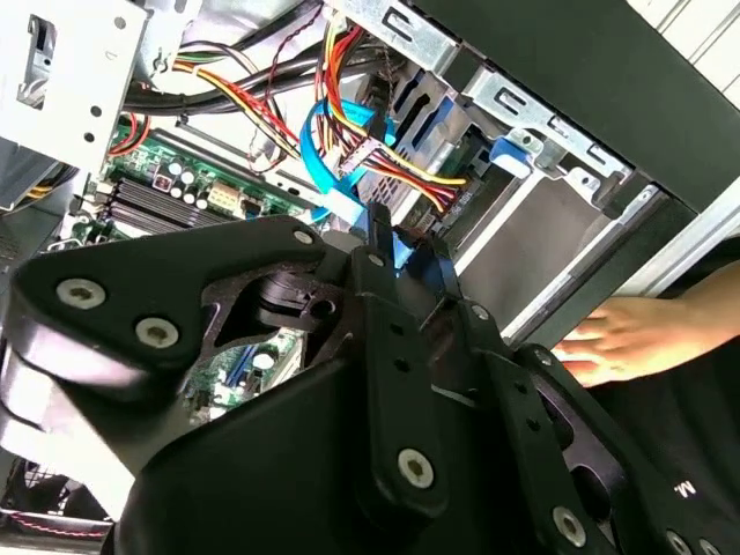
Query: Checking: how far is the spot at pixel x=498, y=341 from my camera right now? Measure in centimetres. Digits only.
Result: 12
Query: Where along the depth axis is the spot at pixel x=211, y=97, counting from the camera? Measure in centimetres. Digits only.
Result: 26
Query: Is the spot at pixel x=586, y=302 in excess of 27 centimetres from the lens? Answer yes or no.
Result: No.
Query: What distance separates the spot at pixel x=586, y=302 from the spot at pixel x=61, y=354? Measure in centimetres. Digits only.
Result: 21
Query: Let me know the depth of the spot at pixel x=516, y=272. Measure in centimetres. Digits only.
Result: 27
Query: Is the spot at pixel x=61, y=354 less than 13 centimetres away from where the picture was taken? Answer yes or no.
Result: Yes.
